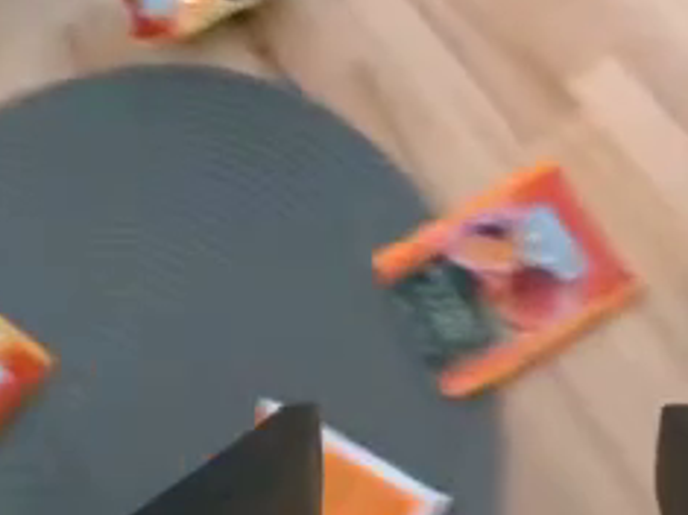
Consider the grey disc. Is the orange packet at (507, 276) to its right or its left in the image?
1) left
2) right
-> 2
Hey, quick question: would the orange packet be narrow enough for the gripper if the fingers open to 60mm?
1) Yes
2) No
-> 2
